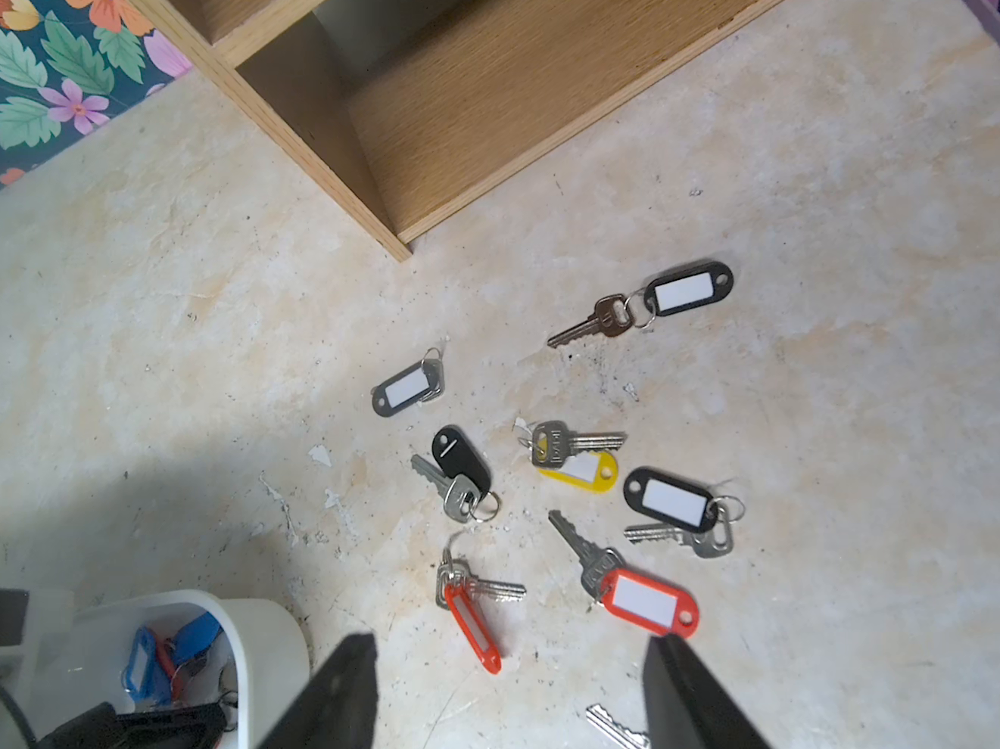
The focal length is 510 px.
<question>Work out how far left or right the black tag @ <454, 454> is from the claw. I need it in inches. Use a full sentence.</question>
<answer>The side-to-side move that centers the gripper on the black tag @ <454, 454> is 1.0 inches left.</answer>
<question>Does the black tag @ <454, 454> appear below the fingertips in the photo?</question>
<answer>No.</answer>
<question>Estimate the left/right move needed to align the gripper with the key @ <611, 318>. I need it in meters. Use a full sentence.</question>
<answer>The arm's lateral step to align the jaws with the key @ <611, 318> is 0.067 meters right.</answer>
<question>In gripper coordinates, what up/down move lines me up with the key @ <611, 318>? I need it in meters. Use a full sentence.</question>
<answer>For the arm to point straight at the key @ <611, 318>, its up/down shift in the gripper's own frame is 0.021 meters down.</answer>
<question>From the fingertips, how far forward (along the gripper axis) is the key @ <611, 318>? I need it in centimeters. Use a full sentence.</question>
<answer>The forward distance from the fingertips along the gripper's axis to the key @ <611, 318> is 22.3 centimeters.</answer>
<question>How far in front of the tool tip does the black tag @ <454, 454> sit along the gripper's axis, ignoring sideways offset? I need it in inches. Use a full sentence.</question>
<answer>In the pointing direction, the distance still to close between the jaws and the black tag @ <454, 454> is 7.7 inches.</answer>
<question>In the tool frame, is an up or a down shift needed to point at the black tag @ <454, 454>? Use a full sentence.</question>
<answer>To aim directly at the black tag @ <454, 454>, the end effector must shift, in its own frame, down.</answer>
